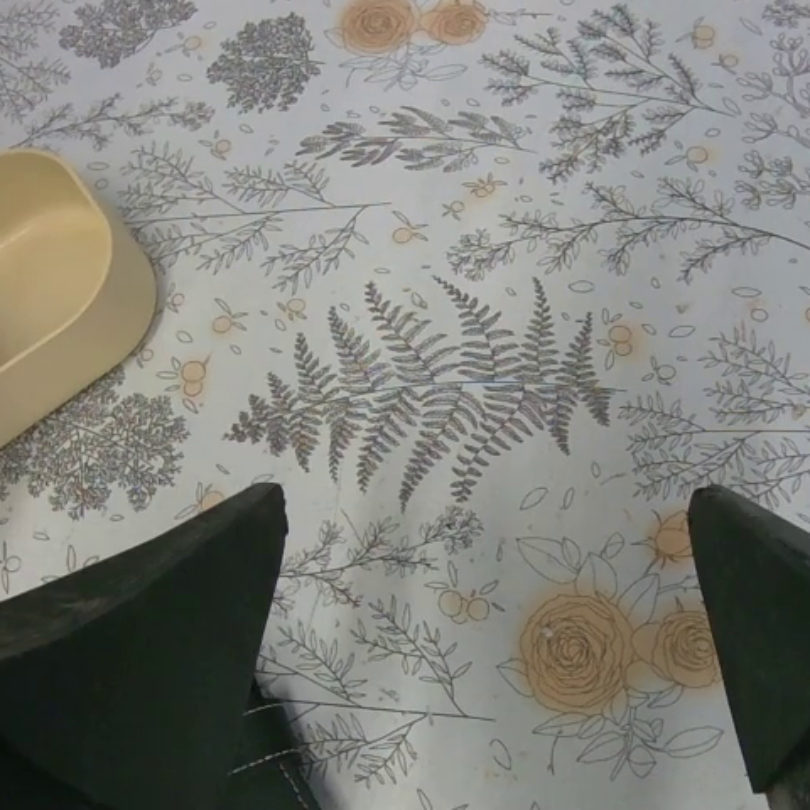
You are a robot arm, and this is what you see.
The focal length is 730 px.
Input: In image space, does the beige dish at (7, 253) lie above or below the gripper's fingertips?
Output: above
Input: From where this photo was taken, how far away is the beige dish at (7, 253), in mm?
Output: 335
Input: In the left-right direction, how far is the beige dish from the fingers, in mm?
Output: 223 left
